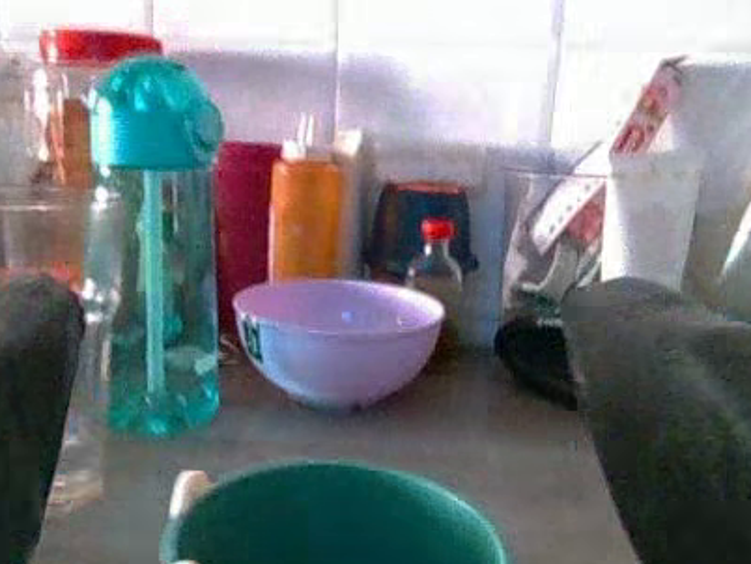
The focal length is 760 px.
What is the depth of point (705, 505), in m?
0.067
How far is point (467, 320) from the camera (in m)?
0.635
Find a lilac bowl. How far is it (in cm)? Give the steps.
Location: (339, 342)
Opposite edges: (245, 344), (434, 344)
Size in pixels = 434 - 245 = 189 px
Physical size: about 12.2 cm
Distance from the camera = focal length * physical size / size in pixels = 760 * 12.2 / 189 = 49.1 cm
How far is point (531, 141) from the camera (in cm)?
63.7
